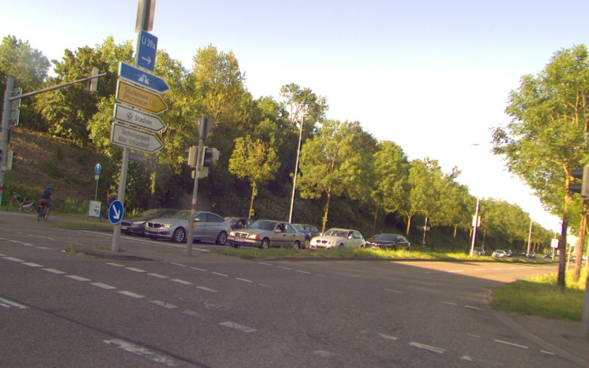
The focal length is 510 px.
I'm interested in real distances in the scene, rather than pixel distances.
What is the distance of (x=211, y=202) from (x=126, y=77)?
37.2 metres

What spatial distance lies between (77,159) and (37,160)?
3815 mm

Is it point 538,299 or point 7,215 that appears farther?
point 7,215

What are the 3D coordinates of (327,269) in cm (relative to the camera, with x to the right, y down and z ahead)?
(110, 280, 1716)

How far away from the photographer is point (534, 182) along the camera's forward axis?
26.6 meters

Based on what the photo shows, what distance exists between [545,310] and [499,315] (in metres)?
1.58

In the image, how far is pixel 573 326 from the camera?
37.1 feet

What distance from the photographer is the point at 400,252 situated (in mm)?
31618

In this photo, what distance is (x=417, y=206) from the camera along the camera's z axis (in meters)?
64.4

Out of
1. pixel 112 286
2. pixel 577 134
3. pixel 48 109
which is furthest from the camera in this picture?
pixel 48 109

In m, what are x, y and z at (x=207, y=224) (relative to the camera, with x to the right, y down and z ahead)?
(-4.07, 1.81, 23.40)

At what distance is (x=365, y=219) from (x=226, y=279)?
69.9 metres

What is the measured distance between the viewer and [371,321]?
871 centimetres

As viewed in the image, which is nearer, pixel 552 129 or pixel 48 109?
pixel 552 129

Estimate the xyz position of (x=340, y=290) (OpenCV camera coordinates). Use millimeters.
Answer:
(1089, 2488, 12298)

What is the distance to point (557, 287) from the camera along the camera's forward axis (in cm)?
1789

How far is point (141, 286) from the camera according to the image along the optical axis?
8.59 meters

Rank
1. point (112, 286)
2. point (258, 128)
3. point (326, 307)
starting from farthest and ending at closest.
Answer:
point (258, 128)
point (326, 307)
point (112, 286)

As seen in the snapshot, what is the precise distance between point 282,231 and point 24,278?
15401 millimetres

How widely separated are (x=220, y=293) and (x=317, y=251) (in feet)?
44.4

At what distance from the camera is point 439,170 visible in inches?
3080

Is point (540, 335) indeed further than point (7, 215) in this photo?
No

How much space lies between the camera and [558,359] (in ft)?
25.7
